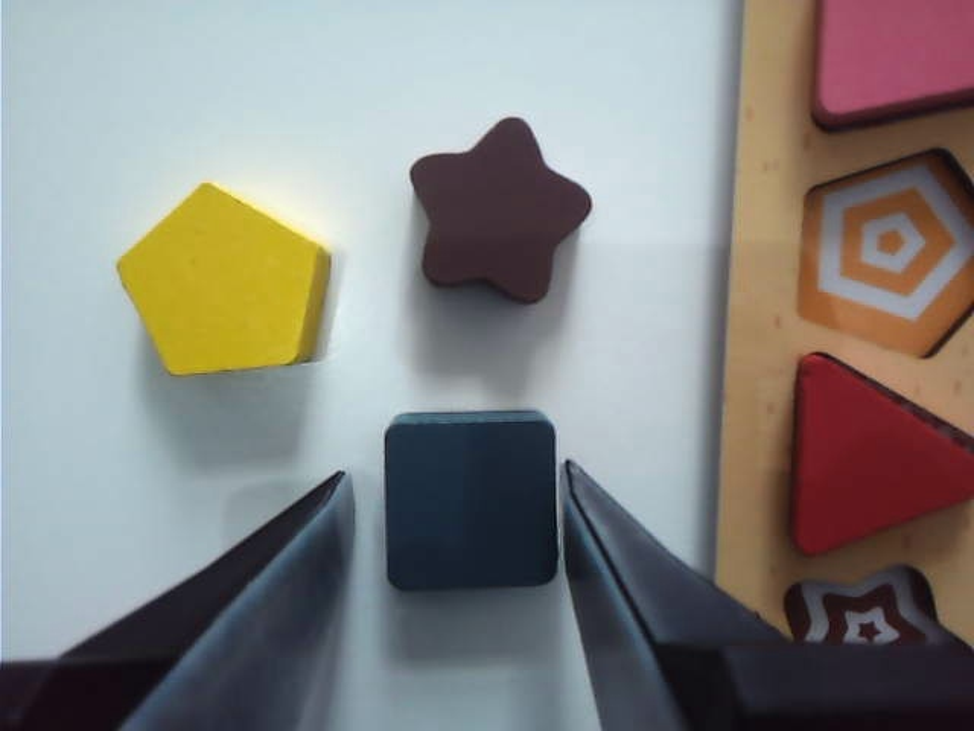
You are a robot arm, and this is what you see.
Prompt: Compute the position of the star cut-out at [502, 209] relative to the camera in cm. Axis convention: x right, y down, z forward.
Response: (0.1, -2.9, 12.7)

